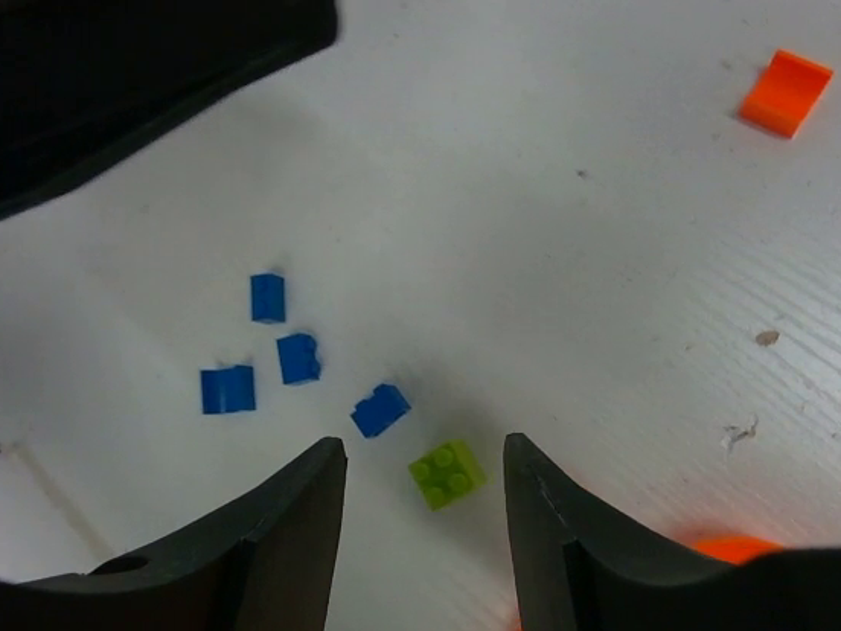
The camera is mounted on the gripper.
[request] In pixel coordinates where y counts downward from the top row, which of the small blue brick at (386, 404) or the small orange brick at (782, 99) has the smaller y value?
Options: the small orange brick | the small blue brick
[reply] the small orange brick
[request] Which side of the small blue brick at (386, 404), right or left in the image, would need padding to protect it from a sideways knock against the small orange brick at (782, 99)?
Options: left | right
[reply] right
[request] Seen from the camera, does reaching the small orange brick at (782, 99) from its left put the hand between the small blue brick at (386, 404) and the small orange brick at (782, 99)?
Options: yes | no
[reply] yes
